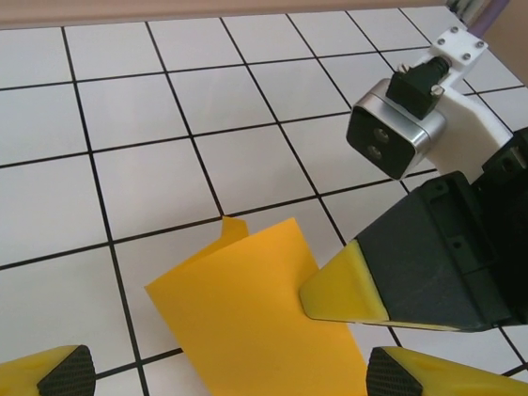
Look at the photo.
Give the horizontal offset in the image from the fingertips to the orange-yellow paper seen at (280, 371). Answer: right 0.9 in
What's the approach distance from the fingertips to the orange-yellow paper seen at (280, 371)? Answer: 2.1 in
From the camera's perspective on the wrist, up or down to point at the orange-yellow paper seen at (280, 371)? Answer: down
